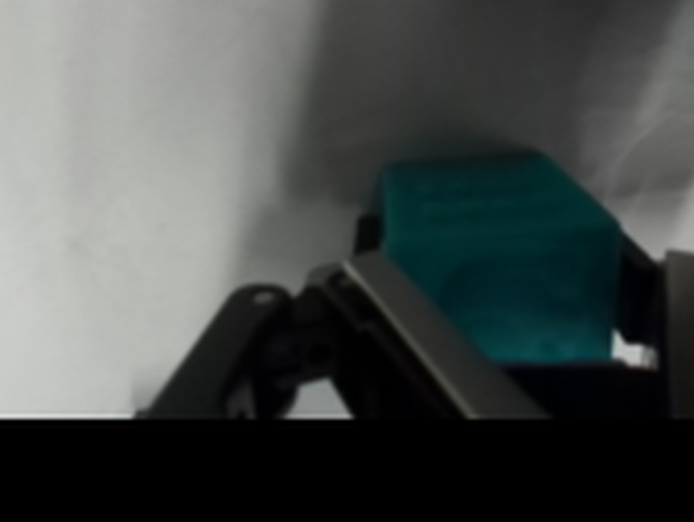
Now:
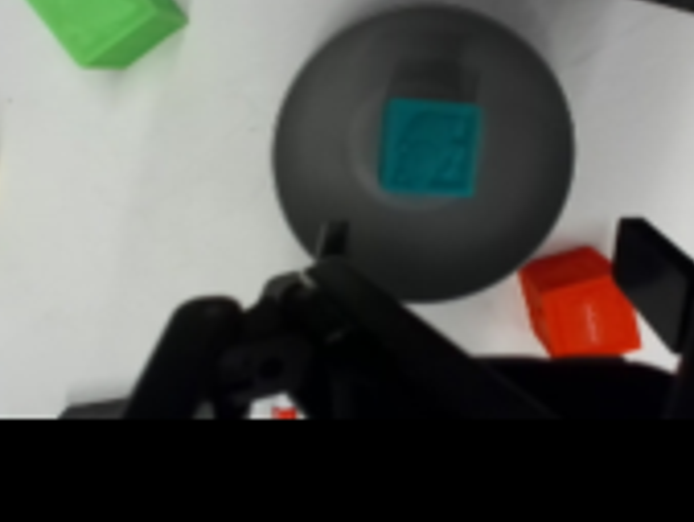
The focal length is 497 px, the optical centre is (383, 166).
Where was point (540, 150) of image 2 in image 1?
out of view
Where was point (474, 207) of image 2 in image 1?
out of view
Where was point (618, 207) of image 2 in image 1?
out of view
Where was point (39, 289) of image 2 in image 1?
[49, 194]
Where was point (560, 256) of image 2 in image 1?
out of view
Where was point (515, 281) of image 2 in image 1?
out of view
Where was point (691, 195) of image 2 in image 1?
out of view
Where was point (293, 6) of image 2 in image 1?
out of view
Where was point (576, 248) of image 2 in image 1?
out of view
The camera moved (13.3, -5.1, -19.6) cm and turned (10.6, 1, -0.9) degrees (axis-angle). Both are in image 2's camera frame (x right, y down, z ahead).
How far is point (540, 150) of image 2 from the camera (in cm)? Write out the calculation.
Same point in image 1: out of view, so can't triangulate
Depth by eye ≈ 31.6 cm
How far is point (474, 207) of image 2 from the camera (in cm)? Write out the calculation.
Same point in image 1: out of view, so can't triangulate
Depth by eye ≈ 34.4 cm
